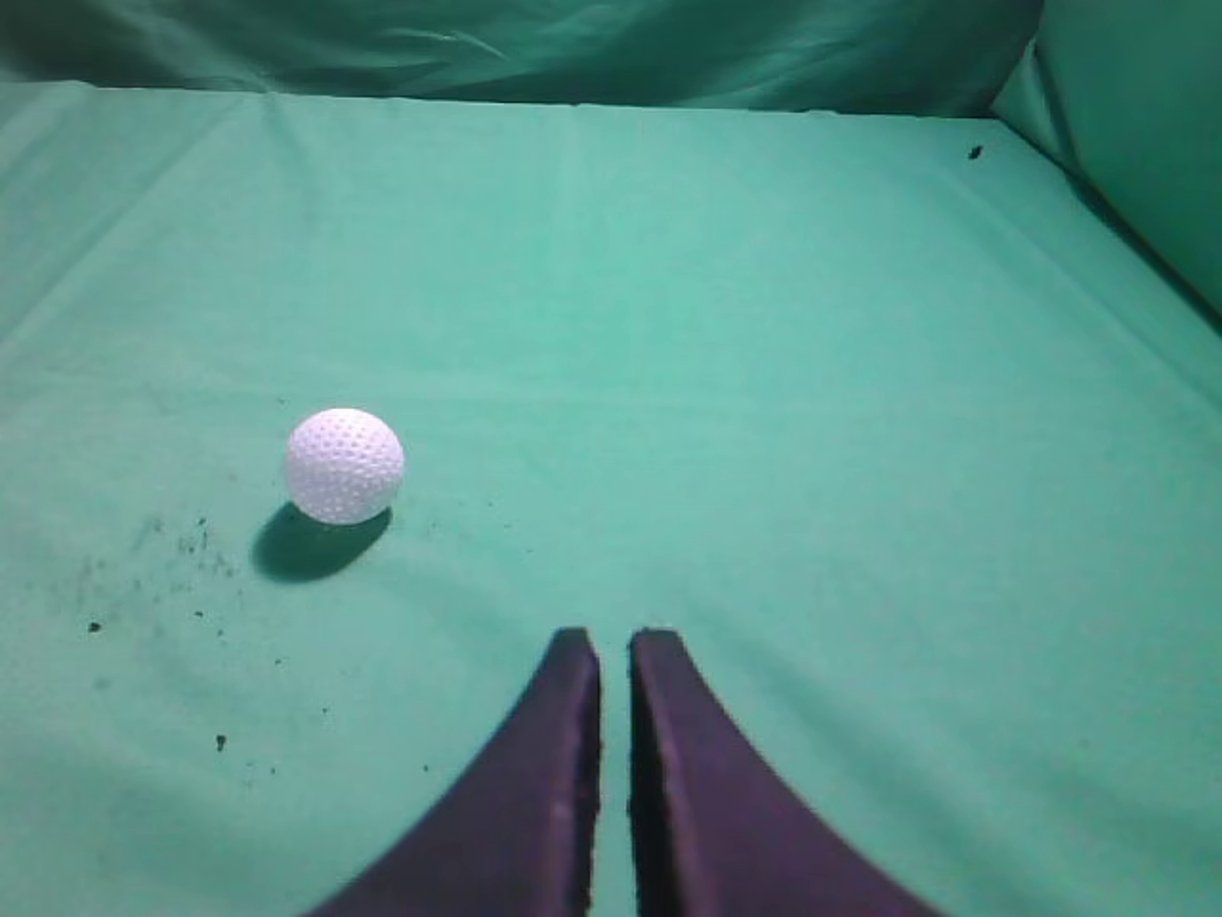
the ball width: 0.037 m
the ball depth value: 0.308 m
